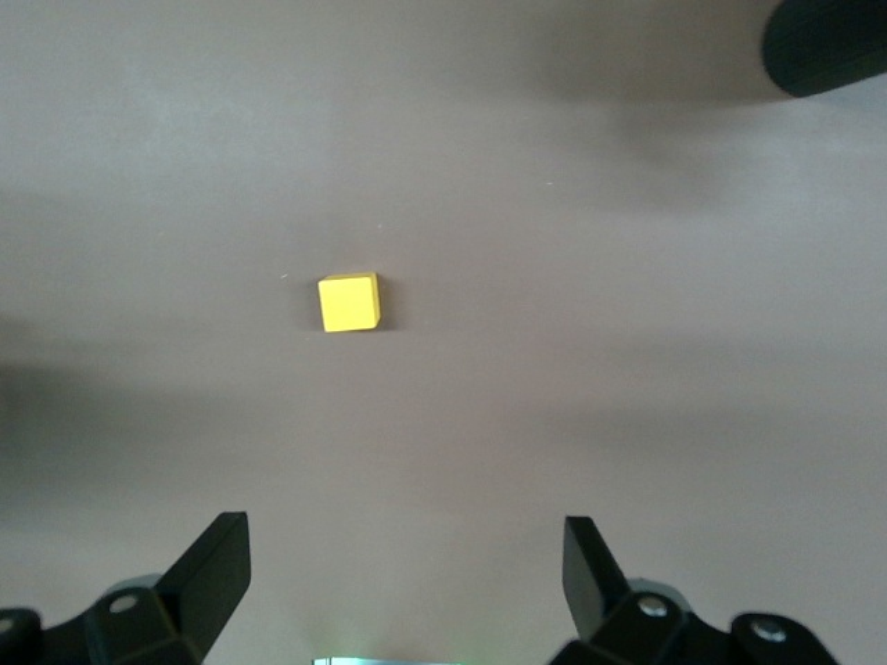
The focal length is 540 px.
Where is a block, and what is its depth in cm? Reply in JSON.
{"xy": [347, 302], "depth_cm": 50.5}
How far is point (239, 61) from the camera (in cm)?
50.4
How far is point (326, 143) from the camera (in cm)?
52.0
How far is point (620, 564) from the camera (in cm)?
61.8
